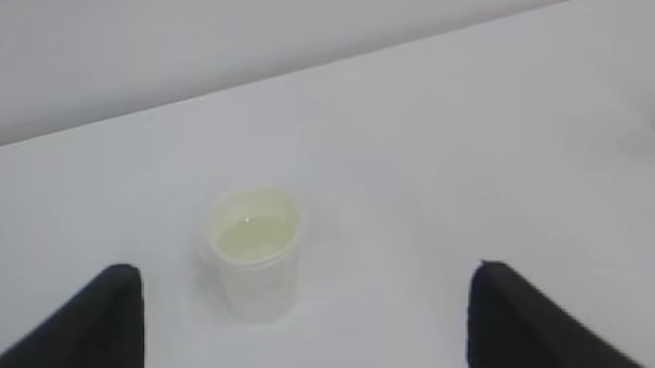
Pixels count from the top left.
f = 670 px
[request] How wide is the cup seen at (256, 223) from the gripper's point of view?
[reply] Approx. 5.8 centimetres.
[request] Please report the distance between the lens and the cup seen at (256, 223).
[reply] Approx. 49.1 centimetres.
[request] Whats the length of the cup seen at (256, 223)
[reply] Approx. 9.9 centimetres.
